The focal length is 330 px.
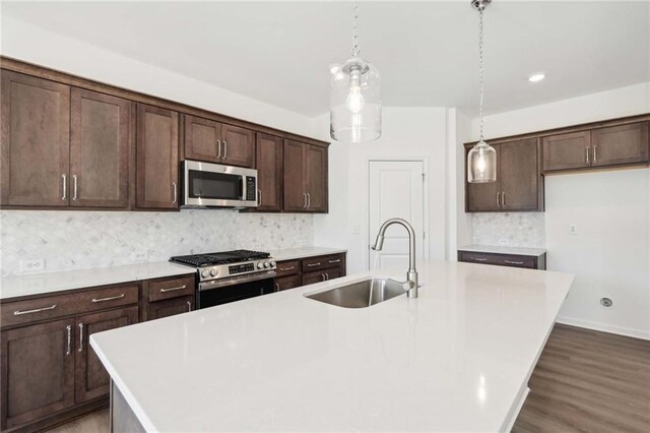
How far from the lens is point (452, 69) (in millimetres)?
3049

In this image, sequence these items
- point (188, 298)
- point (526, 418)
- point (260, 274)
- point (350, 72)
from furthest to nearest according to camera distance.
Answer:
point (260, 274)
point (188, 298)
point (526, 418)
point (350, 72)

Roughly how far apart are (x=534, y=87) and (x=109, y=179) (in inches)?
162

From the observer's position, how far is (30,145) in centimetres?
210

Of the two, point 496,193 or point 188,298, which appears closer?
point 188,298

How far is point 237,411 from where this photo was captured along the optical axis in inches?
28.6

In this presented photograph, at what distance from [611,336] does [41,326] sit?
5.02 metres

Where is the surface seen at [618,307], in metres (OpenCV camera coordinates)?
(3.21, 0.99, 3.59)

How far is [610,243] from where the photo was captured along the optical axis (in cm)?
363

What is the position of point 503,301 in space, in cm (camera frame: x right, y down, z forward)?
(90, 43, 166)

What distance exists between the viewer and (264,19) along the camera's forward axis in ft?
7.48

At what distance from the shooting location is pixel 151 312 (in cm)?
237

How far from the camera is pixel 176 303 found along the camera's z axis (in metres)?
2.51

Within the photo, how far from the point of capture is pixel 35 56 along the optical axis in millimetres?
2361

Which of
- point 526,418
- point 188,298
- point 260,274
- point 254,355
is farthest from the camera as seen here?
point 260,274

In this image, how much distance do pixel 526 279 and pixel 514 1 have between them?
1791 mm

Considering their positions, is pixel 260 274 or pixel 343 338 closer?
pixel 343 338

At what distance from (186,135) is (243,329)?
2.18 m

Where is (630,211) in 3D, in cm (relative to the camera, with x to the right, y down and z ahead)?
(327, -5, 351)

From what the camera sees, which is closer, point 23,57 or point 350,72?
point 350,72

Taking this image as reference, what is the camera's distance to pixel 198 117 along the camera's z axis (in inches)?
116

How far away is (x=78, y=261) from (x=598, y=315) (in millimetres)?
5187

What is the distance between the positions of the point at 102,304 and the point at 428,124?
378 centimetres
